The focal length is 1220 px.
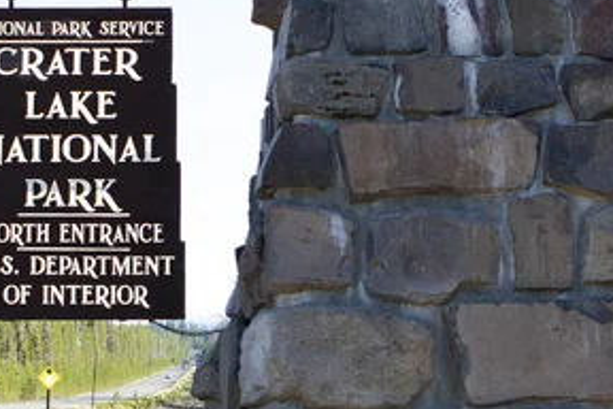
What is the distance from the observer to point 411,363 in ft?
11.8

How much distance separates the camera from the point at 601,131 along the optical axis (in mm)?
3809

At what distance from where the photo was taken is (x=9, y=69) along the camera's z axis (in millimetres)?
4375

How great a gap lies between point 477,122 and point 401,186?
0.32 metres

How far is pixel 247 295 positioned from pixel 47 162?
105 centimetres

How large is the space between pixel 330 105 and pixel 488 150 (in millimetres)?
507

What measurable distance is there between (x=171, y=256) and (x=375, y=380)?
1179mm

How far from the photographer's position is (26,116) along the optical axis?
172 inches

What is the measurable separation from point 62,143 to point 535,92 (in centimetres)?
170

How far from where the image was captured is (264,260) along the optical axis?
12.0 feet

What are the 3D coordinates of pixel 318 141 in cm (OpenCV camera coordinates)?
(4, -19, 370)

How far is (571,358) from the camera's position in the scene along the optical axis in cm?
366

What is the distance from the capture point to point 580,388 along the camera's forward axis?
12.0ft

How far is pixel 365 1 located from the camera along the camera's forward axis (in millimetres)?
3843

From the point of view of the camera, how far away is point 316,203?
3.71 metres

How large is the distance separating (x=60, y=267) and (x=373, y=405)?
145 centimetres

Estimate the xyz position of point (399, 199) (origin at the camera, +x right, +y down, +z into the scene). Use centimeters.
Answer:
(28, -2, 374)

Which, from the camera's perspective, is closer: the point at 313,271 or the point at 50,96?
the point at 313,271

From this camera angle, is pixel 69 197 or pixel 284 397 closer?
pixel 284 397

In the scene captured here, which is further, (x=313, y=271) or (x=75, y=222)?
(x=75, y=222)

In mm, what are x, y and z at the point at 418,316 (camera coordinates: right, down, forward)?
(336, 335, 3658)
